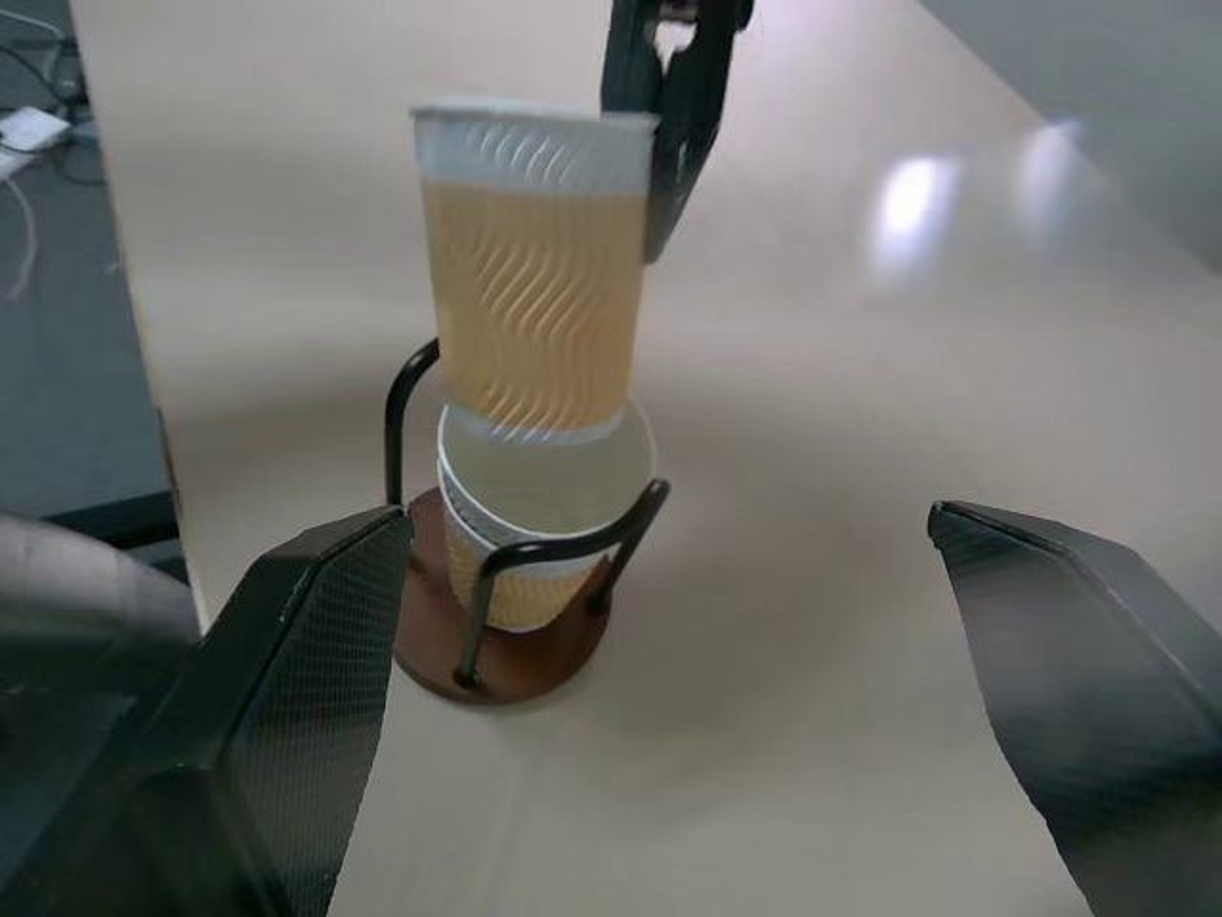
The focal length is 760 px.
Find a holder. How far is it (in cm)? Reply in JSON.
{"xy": [531, 663], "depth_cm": 31.3}
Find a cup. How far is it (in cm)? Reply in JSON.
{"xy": [537, 191], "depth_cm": 17.3}
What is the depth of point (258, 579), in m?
0.073
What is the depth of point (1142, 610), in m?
0.068
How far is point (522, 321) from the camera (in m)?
0.195
